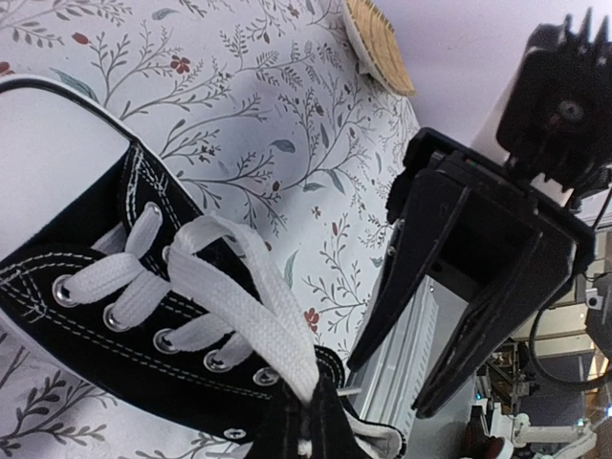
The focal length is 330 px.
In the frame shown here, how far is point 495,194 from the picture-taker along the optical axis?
0.12 meters

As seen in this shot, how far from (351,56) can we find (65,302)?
0.40m

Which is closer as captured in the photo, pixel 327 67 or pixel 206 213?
pixel 206 213

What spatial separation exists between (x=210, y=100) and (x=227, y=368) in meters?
0.15

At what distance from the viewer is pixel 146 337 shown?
8.7 cm

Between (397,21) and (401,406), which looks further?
(397,21)

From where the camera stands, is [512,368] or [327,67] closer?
[327,67]

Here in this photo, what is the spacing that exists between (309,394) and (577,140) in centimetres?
10.5

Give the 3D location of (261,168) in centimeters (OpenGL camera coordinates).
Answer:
(-2.7, 3.7, -20.8)

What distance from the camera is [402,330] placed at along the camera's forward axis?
1.098 feet

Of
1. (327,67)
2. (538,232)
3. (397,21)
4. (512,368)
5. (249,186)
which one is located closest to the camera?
(538,232)

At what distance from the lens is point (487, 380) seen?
26.34 inches

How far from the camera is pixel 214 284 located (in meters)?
0.08

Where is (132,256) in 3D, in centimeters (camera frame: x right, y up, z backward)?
(-4.9, -0.9, -8.5)

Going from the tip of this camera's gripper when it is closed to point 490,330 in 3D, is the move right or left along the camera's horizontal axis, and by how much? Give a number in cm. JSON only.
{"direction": "right", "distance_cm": 6.6}

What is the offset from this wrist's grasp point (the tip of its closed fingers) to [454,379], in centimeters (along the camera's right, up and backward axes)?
(5.2, -0.1, -0.3)

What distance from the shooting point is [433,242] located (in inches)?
4.47

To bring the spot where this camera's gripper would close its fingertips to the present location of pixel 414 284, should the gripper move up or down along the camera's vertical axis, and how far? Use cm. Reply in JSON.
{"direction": "up", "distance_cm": 3.1}

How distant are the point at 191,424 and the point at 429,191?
12.6 centimetres

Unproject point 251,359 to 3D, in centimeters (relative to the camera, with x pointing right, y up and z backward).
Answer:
(-1.7, -4.2, -9.6)

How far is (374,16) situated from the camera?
419 mm

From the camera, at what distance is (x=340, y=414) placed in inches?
2.77

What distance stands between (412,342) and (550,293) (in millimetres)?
281

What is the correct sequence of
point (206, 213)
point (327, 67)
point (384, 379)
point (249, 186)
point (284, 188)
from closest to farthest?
point (206, 213) → point (249, 186) → point (284, 188) → point (384, 379) → point (327, 67)

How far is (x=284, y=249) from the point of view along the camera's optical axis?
211 mm

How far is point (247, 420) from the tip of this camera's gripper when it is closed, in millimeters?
33

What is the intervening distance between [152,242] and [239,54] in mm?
170
